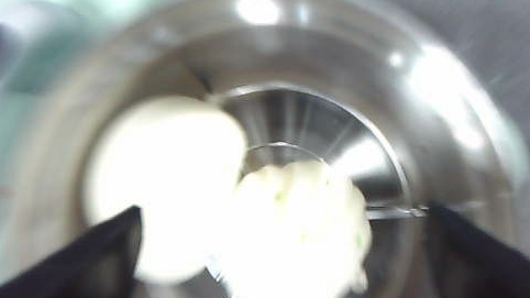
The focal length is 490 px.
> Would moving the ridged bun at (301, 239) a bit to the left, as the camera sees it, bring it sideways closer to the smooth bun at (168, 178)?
yes
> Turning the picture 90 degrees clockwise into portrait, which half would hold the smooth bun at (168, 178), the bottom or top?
top
